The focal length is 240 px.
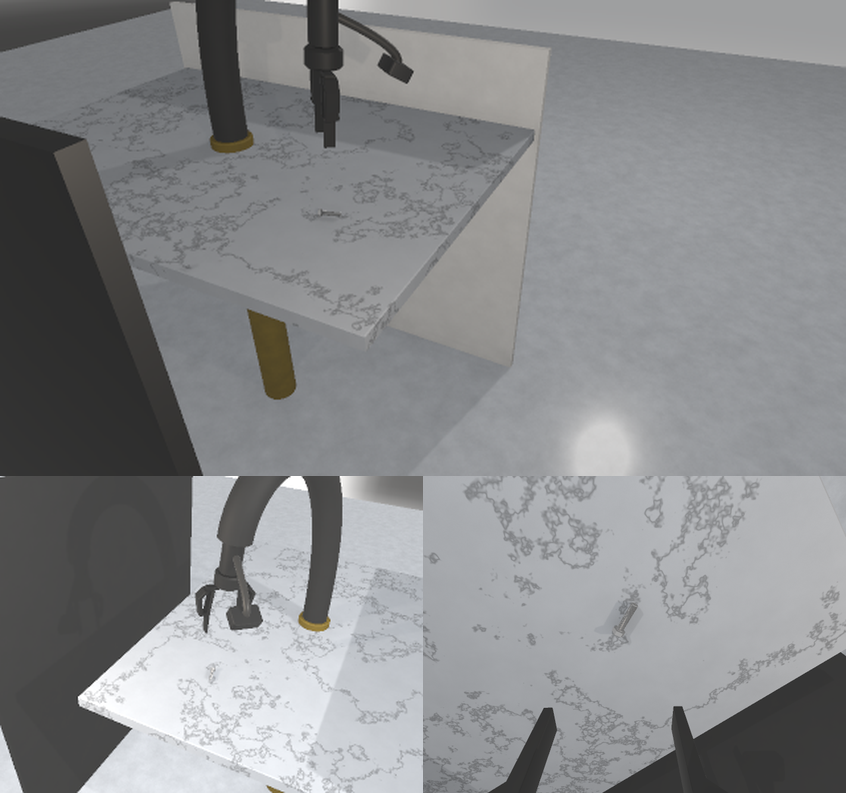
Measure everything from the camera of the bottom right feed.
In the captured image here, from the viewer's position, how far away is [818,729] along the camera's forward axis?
51.0 centimetres

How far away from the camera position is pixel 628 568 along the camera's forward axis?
233mm

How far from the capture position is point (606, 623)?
0.864 feet

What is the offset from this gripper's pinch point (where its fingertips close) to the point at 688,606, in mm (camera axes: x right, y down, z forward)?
(70, -78, 121)

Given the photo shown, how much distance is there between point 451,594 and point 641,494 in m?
0.204

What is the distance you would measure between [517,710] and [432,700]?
4.03 inches

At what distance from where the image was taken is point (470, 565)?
8.79 inches

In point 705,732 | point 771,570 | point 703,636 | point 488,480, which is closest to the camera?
point 488,480

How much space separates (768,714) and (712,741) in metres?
0.164

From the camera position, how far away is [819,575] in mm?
249

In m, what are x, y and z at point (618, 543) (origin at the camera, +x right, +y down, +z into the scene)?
(-0.014, -0.083, 0.221)

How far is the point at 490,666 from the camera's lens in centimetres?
28.5

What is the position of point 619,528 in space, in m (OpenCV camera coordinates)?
(-0.013, -0.094, 0.214)

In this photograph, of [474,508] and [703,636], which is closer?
[474,508]

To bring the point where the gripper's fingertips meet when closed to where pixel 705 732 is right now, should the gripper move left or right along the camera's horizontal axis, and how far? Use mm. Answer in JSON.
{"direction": "right", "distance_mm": 218}

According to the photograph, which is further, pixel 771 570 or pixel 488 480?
pixel 771 570

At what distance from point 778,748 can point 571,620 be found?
1.817ft

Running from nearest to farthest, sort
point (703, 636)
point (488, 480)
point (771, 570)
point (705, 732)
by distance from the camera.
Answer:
point (488, 480) < point (771, 570) < point (703, 636) < point (705, 732)

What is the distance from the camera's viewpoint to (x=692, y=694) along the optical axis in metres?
0.328

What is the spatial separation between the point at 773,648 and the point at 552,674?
273 mm

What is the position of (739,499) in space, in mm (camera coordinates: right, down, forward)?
(90, -116, 207)

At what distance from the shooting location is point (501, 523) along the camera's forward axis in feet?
0.678

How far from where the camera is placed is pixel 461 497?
0.640ft

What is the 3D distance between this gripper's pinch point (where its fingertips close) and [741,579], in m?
0.193

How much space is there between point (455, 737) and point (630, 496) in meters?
0.393

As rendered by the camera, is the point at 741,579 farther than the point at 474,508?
Yes
